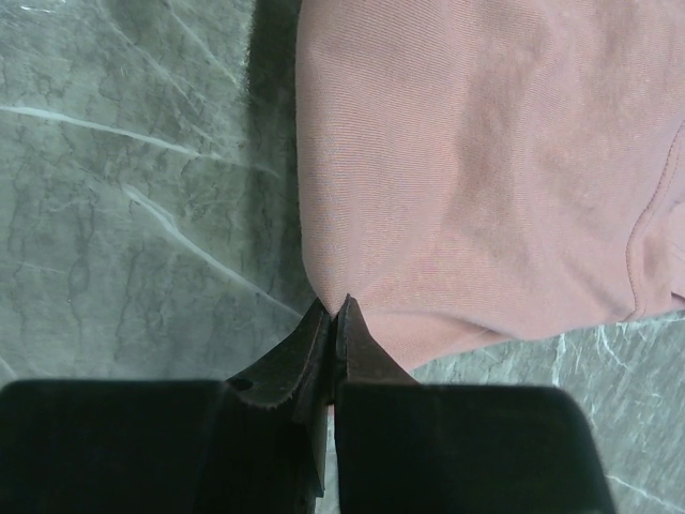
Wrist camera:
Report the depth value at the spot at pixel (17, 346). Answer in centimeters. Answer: 13.2 cm
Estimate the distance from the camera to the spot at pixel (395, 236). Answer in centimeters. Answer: 15.7 cm
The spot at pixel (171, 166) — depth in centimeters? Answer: 13.5 cm
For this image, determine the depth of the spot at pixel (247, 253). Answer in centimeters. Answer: 15.4 cm
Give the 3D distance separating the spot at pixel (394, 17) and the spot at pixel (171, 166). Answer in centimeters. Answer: 8.5 cm
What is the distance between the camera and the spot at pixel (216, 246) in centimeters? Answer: 14.9 cm
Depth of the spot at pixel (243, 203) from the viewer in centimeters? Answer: 14.8 cm
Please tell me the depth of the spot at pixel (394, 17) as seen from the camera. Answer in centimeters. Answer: 13.1 cm
